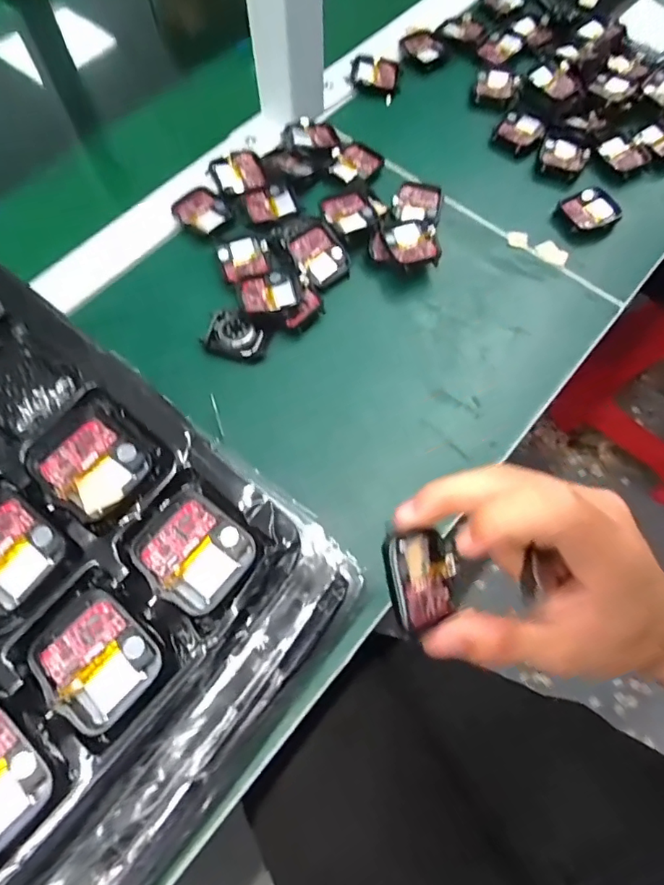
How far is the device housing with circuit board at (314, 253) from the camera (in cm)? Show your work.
Edges: (299, 230), (337, 283)
Real span ≈ 4.8 cm
Apparent span = √((337 − 299)² + (283 − 230)²) = 65 px
Focal length ≈ 510 px
Distance = focal length × real span / apparent span = 510 × 4.8 / 65 = 37.7 cm
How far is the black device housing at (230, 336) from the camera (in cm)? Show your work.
Edges: (209, 325), (264, 352)
Real span ≈ 4.3 cm
Apparent span = √((264 − 209)² + (352 − 325)²) = 61 px
Distance = focal length × real span / apparent span = 510 × 4.3 / 61 = 36.0 cm
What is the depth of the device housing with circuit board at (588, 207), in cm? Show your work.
Edges: (555, 212), (622, 212)
Real span ≈ 5.2 cm
Apparent span = 622 − 555 = 67 px
Distance = focal length × real span / apparent span = 510 × 5.2 / 67 = 39.6 cm
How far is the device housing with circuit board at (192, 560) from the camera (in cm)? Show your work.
Edges: (150, 520), (233, 588)
Real span ≈ 4.2 cm
Apparent span = √((233 − 150)² + (588 − 520)²) = 107 px
Distance = focal length × real span / apparent span = 510 × 4.2 / 107 = 20.0 cm
